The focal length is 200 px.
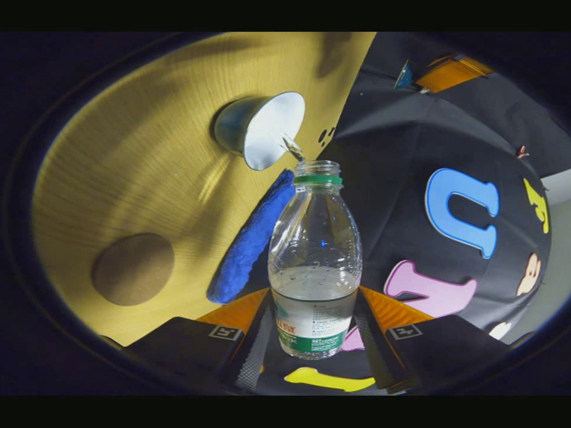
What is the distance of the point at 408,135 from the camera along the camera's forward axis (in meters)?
0.56

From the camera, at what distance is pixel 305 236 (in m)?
0.11

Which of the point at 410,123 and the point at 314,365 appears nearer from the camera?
the point at 314,365

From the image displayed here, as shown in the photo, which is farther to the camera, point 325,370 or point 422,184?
point 422,184

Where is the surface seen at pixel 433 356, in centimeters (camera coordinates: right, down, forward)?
(5.5, 6.1, 3.8)

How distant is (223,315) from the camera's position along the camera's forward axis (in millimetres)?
97

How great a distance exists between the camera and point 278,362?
1.264 ft

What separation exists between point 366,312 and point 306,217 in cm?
7.6

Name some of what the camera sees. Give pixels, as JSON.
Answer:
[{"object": "teacup", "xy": [265, 128]}]

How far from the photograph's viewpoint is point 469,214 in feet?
1.53

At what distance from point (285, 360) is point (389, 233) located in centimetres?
51.3

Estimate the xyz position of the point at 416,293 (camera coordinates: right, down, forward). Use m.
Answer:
(0.338, 0.231, 0.387)

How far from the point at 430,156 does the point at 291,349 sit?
76.1 cm

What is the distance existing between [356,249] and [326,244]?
0.072 ft

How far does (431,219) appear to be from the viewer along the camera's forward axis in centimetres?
48.9

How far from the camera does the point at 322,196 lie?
0.380 feet

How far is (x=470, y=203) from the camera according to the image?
1.531 feet

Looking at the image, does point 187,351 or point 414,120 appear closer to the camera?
point 187,351
